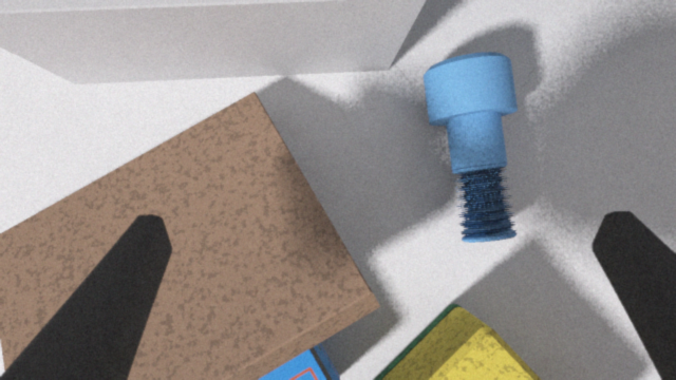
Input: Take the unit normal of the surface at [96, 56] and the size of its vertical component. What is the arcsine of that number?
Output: 0 degrees
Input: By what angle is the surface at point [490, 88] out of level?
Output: 8 degrees
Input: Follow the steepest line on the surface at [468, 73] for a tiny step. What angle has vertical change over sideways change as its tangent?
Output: 17 degrees
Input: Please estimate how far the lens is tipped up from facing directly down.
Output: 3 degrees
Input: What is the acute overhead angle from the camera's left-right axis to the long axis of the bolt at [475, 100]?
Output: 83 degrees
